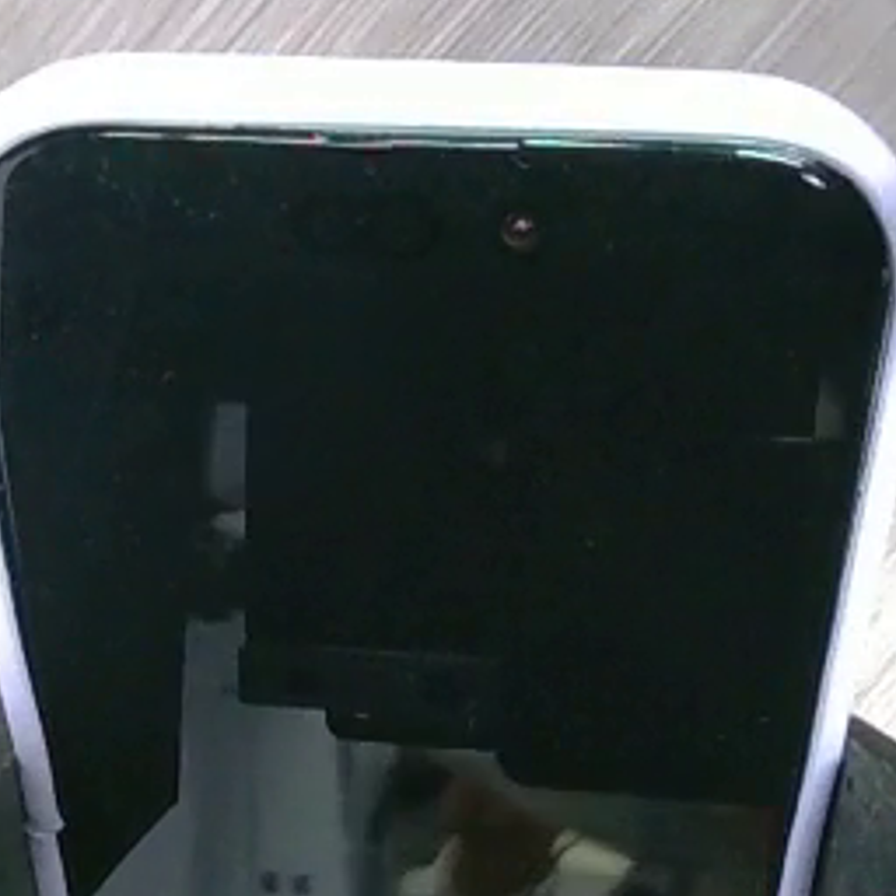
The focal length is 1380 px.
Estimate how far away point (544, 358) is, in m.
0.103
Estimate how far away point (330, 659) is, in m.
0.118
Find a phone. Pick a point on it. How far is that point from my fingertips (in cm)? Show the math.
Where the fingertips would meet: pixel (420, 729), depth ≈ 14.9 cm
Phone: pixel (428, 421), depth ≈ 10.6 cm
Ahead = object depth - fingertip depth = 10.6 - 14.9 = -4.3 cm
Right of the fingertips ≈ 0.2 cm
Down from the fingertips ≈ -2.9 cm
Straight-line distance = √(ahead² + right² + down²) = √((-4.3)² + 0.2² + (-2.9)²) = 5.2 cm
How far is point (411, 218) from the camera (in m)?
0.099
